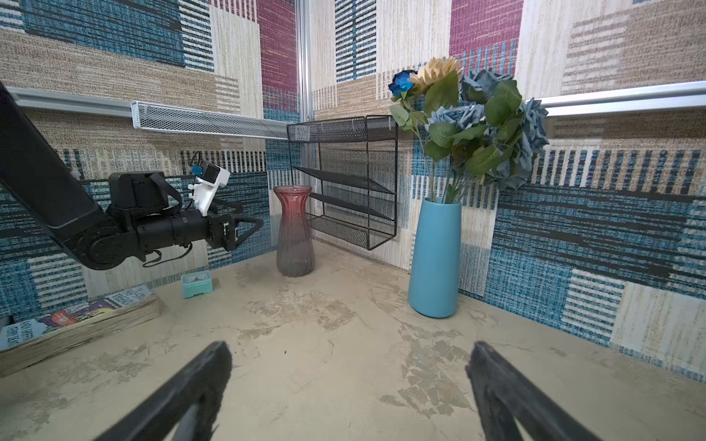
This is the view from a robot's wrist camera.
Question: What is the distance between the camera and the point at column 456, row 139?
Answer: Around 40.0 centimetres

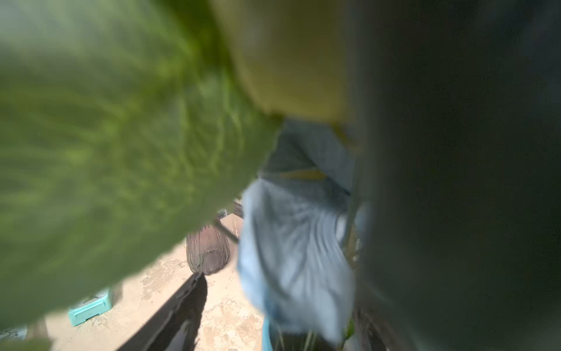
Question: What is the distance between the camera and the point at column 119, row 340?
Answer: Around 34.9 centimetres

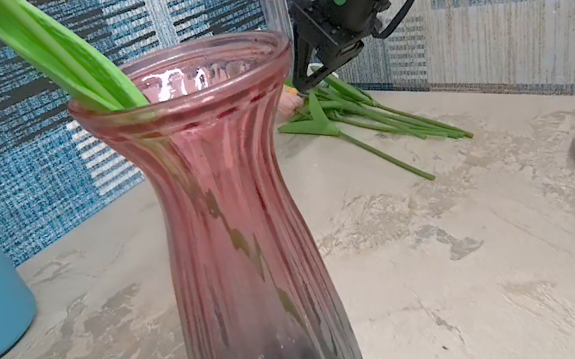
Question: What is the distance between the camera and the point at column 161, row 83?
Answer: Around 24.4 centimetres

